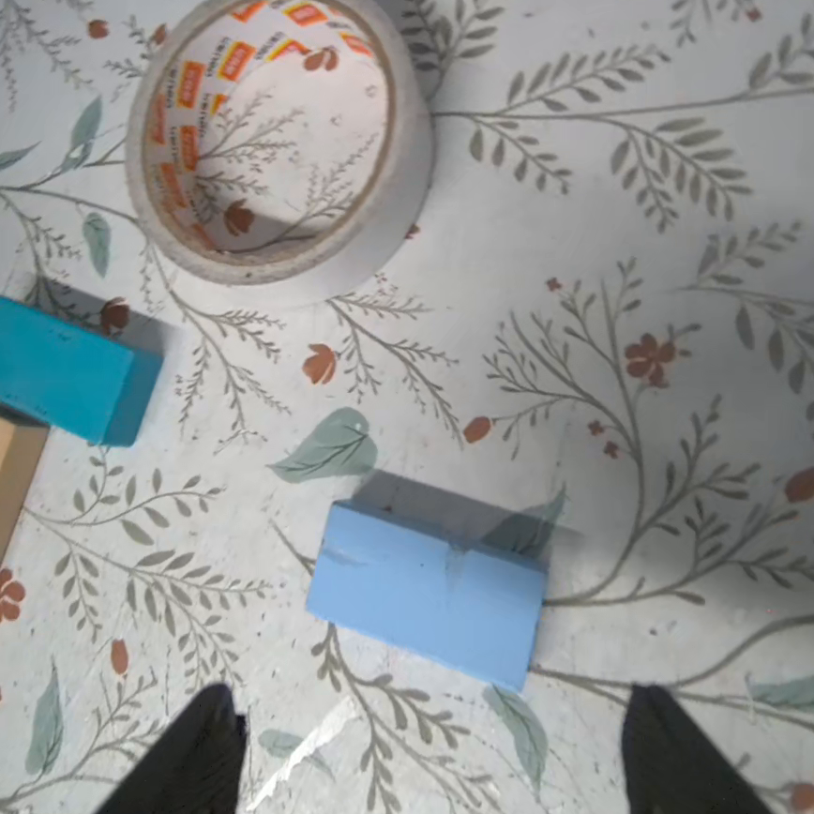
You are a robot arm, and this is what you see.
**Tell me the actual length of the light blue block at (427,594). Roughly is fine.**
6cm

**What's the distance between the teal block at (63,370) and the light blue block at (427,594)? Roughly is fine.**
13cm

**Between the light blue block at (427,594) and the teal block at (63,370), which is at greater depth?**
the teal block

